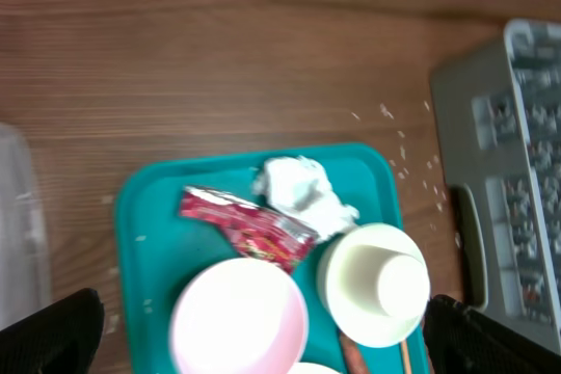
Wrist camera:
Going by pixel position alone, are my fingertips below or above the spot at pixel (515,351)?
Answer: In the image, the fingertips are above the spot at pixel (515,351).
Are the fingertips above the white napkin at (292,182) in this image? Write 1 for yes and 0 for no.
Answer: 0.
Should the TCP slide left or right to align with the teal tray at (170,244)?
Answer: Going by the photo, left.
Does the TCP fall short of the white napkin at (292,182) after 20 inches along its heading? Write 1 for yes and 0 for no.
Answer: 0
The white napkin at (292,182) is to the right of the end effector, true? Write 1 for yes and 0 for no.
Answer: 1
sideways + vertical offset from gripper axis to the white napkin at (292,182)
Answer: In gripper coordinates, pointing the fingers straight at the white napkin at (292,182) calls for a shift of 0.028 metres to the right and 0.073 metres down.
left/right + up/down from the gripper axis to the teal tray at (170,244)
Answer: To line the gripper up with the teal tray at (170,244) in its own frame, it should move 0.091 metres to the left and 0.121 metres down.
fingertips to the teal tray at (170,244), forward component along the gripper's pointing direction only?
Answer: 0.198 metres along the approach axis.
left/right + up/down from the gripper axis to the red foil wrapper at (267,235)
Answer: It's 0.002 metres to the right and 0.110 metres down.
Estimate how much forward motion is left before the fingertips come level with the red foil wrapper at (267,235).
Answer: Roughly 0.199 metres.
